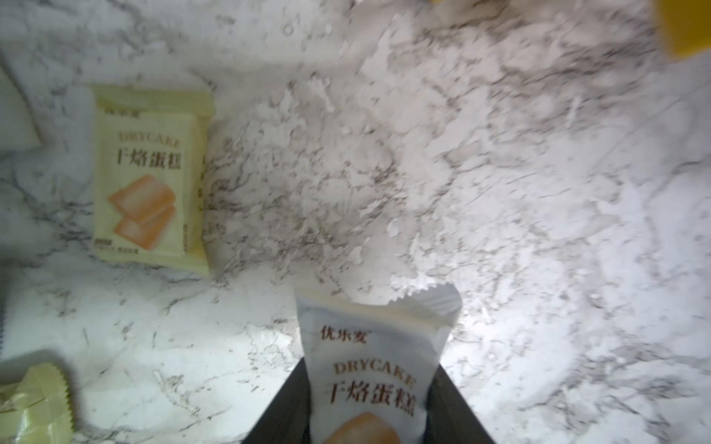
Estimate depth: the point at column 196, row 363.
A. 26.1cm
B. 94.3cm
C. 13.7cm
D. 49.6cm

C

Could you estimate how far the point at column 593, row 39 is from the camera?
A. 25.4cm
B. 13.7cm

B

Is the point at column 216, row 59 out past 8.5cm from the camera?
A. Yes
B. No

A

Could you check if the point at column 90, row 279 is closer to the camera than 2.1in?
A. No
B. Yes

A

